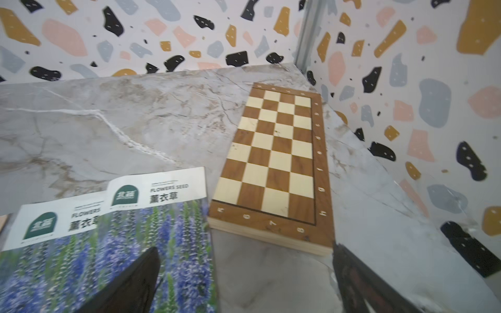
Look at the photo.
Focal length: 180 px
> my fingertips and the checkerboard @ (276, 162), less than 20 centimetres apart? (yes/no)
yes
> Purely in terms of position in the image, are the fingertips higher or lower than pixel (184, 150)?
lower
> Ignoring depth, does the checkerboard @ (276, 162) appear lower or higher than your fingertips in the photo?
higher
